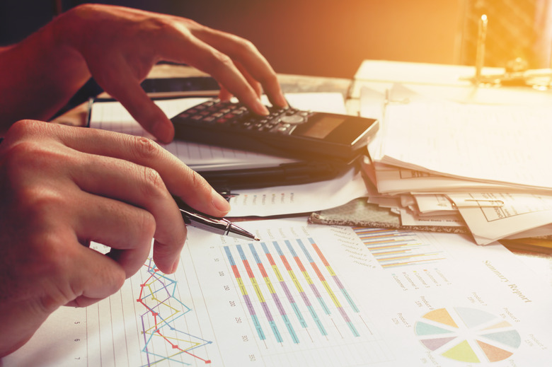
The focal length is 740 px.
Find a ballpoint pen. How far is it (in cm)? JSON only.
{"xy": [212, 223], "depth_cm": 39.6}
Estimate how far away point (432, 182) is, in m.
0.469
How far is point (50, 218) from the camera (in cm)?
34.3
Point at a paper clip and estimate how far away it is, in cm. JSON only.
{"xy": [480, 204], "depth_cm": 45.3}
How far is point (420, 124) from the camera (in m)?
0.541
